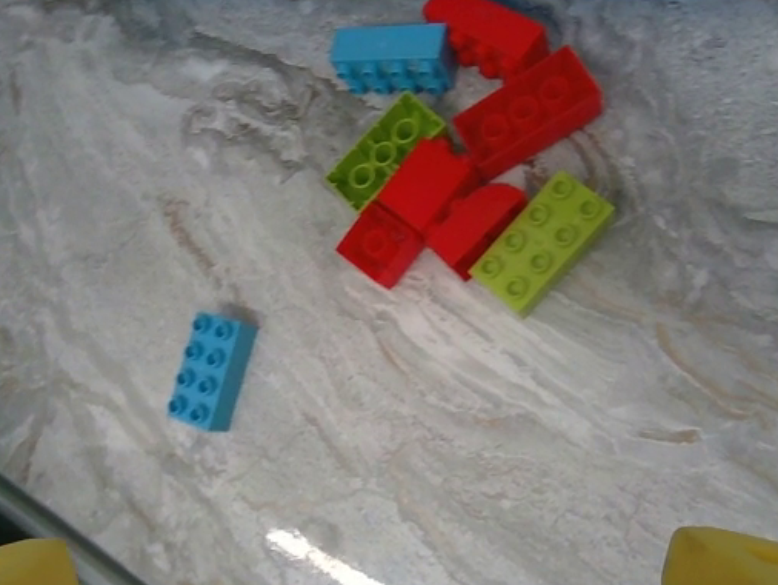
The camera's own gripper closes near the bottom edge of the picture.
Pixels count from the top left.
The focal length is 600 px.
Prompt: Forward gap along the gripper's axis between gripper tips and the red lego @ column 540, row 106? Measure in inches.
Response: about 9.2 inches

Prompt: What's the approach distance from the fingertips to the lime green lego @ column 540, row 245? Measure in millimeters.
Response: about 199 millimeters

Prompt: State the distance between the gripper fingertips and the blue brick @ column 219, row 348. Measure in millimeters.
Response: about 260 millimeters

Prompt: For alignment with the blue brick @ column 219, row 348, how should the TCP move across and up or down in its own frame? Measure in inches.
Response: left 3.2 inches, then down 3.1 inches

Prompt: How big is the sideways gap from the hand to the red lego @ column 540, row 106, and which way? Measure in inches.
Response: right 3.3 inches

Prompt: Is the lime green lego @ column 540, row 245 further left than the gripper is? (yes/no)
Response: no

